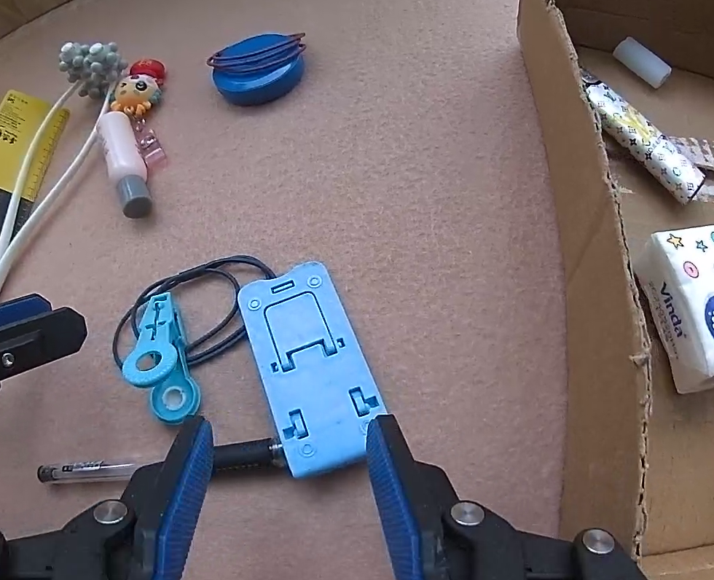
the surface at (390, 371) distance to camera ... 0.158 metres
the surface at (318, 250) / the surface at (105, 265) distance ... 0.106 metres
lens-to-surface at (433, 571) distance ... 0.066 metres
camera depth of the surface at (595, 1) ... 0.174 metres
